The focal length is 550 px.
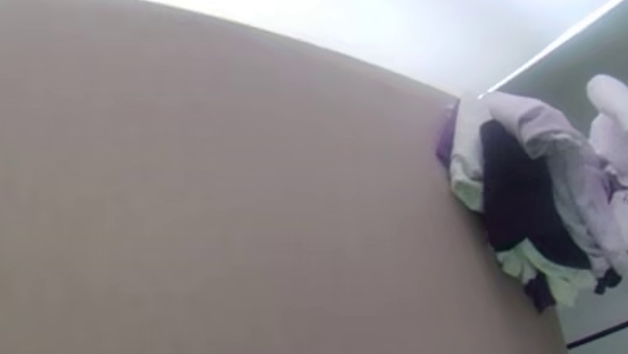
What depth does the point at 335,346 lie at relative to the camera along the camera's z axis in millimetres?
414

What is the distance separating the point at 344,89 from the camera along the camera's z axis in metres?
0.627

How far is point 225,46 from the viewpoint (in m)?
0.509

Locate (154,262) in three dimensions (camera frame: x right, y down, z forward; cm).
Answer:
(-10.1, 5.4, 33.4)

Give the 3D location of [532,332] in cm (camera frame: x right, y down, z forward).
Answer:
(32.0, 19.7, 71.1)

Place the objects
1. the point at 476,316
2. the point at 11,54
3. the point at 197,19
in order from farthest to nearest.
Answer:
the point at 476,316, the point at 197,19, the point at 11,54

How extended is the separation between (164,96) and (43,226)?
16.1cm

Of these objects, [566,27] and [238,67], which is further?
[566,27]

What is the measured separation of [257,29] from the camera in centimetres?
56.6

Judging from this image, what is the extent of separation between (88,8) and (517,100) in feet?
1.803

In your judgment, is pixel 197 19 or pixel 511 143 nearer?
pixel 197 19

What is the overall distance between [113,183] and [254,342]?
0.473 feet

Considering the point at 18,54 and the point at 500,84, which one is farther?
the point at 500,84

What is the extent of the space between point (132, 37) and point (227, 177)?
0.466 ft

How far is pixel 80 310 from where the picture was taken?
282 mm

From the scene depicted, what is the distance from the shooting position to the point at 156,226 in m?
0.350

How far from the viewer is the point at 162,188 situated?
0.369 meters

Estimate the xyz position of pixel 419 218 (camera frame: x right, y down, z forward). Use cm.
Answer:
(11.9, 4.2, 60.5)

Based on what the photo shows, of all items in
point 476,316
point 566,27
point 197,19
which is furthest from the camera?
point 566,27

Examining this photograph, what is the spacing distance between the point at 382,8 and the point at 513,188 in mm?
353

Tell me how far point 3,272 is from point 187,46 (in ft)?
0.903

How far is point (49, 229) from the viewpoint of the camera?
29.3cm

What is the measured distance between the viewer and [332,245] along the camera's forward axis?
470 millimetres
